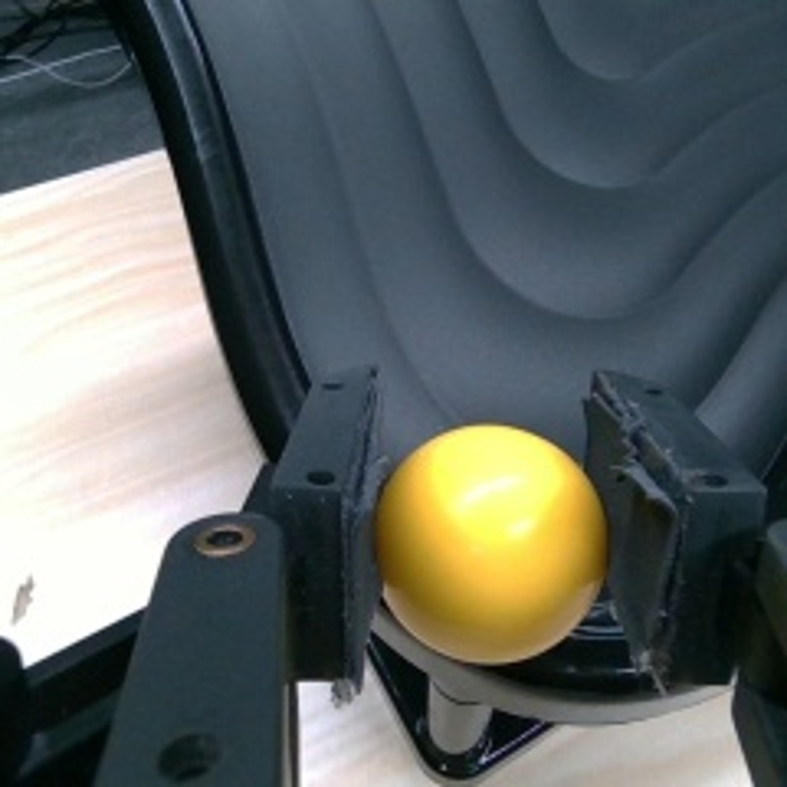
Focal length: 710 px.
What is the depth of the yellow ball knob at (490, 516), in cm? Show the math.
Actual size ≈ 3.0 cm
Endpoints: (490, 424), (490, 664)
Apparent size = 664 - 424 = 240 px
Depth = focal length * actual size / apparent size = 710 * 3.0 / 240 = 8.9 cm
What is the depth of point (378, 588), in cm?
9.0
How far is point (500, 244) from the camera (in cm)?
16.8
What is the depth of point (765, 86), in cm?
18.8
